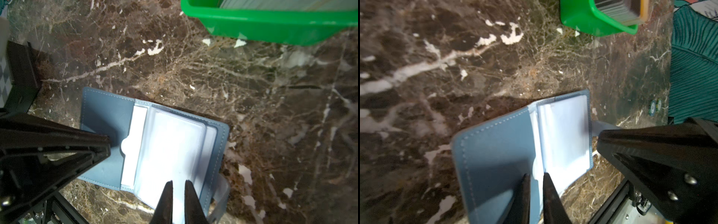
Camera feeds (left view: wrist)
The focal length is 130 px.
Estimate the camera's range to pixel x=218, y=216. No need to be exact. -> It's about 10 cm away.
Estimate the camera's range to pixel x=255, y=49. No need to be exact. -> It's about 10 cm away.
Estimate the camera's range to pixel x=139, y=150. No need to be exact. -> It's about 14 cm away.
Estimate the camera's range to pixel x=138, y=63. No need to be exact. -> It's about 15 cm away.
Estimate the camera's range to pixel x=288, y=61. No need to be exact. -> It's about 9 cm away.
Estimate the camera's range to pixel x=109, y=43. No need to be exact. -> It's about 17 cm away.
